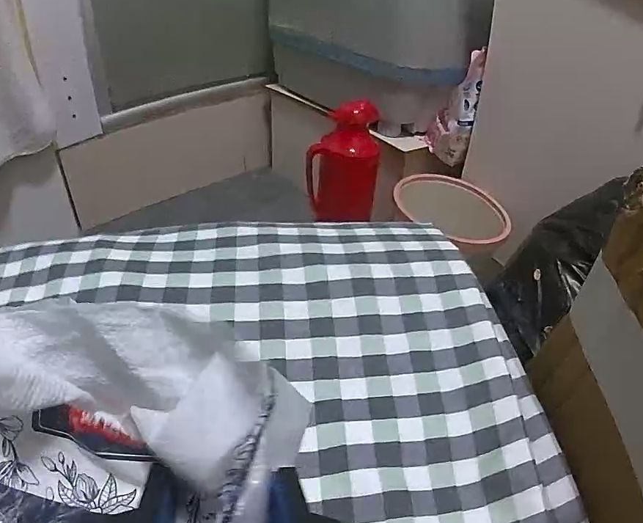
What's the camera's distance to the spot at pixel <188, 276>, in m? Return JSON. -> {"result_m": 0.197}
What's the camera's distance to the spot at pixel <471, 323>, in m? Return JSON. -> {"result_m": 0.192}
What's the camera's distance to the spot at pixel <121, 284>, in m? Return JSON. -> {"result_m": 0.186}
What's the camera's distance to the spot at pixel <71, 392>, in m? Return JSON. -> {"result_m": 0.094}
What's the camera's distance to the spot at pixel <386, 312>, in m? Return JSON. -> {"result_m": 0.193}
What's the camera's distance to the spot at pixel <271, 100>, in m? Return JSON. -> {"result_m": 1.227}
